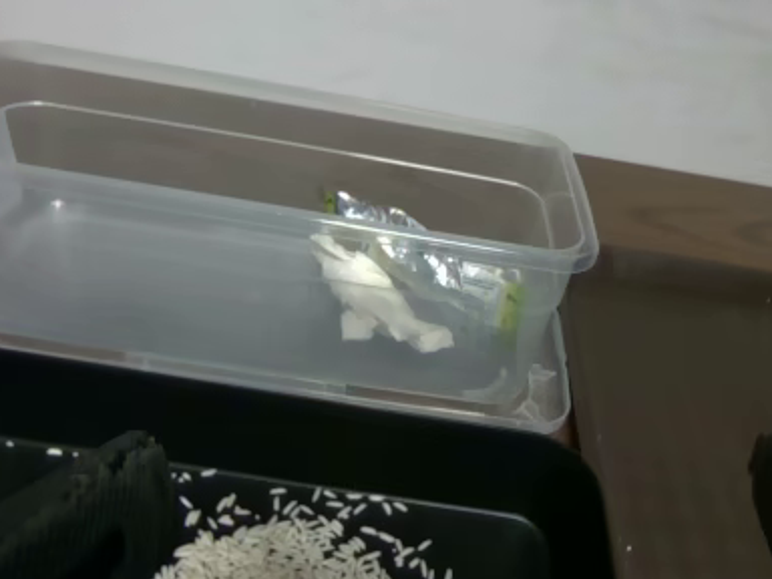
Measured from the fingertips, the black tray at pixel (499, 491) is 7.6 in away.
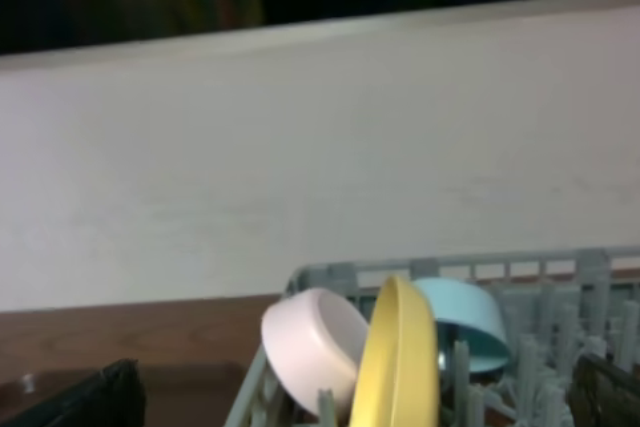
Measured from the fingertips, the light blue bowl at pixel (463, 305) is 10.9 in away.
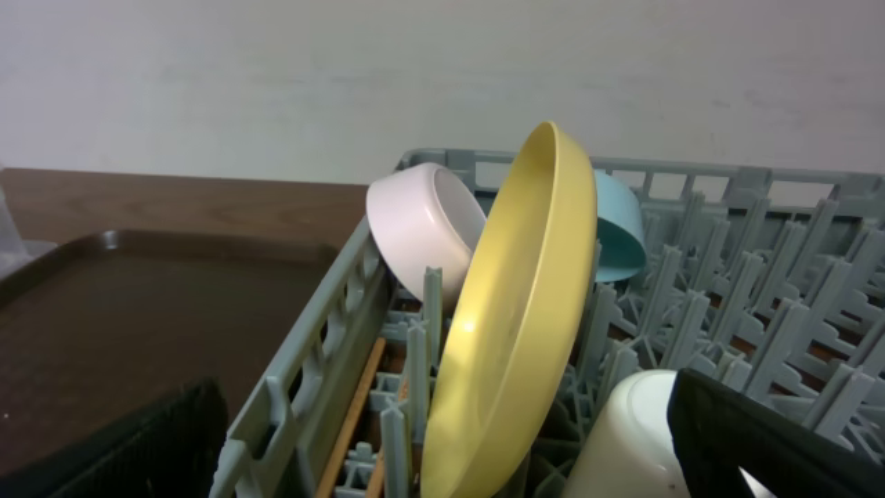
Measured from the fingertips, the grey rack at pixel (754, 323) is 14.4 in away.
